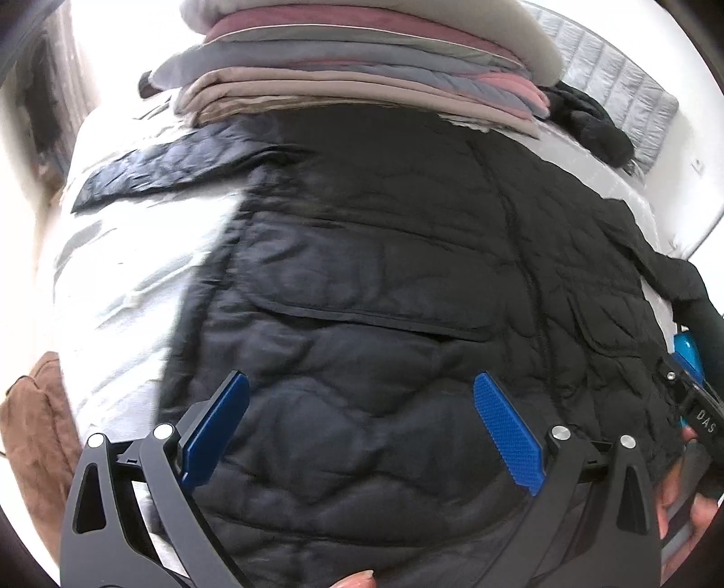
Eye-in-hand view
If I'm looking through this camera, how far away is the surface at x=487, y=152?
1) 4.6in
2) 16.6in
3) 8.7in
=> 2) 16.6in
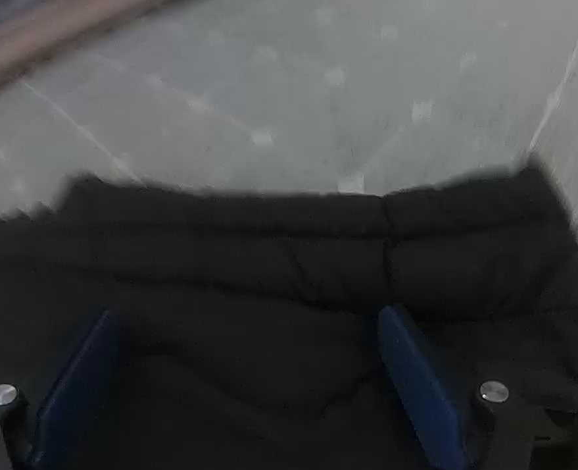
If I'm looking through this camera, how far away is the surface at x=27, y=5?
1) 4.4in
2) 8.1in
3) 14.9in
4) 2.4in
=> 3) 14.9in
